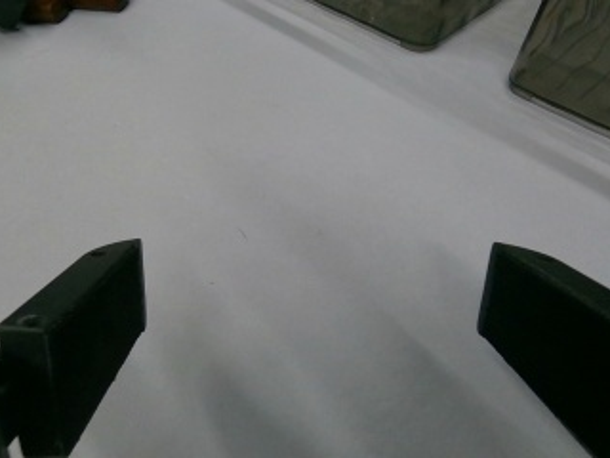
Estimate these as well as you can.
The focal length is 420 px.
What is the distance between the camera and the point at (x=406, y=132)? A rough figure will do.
0.17 m
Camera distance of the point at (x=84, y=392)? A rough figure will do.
0.06 m
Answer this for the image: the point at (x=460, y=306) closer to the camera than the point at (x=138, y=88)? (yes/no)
yes
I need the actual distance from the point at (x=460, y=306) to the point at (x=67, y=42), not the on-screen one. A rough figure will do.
0.23 m
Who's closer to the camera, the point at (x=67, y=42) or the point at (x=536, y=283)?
the point at (x=536, y=283)
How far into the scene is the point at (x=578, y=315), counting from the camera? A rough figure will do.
0.07 m
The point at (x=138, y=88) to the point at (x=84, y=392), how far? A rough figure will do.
0.16 m
